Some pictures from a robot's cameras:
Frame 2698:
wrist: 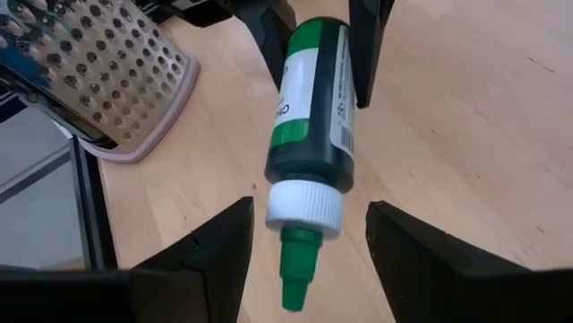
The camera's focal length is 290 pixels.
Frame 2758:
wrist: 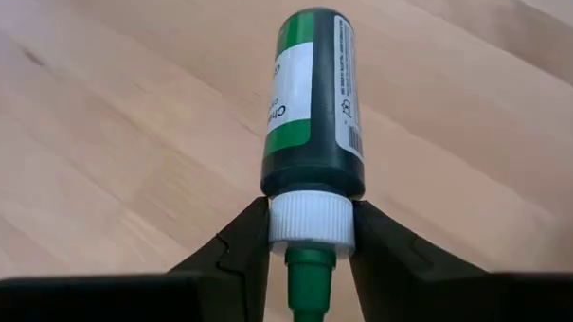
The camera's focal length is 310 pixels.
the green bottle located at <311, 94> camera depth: 10.6 cm
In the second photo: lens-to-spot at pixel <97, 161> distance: 19.9 cm
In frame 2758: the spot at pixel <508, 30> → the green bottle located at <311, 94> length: 21.1 cm
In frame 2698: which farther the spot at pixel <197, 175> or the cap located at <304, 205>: the spot at pixel <197, 175>
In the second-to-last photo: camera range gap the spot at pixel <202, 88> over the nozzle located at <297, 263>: 23.8 cm
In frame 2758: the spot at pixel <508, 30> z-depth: 22.8 cm
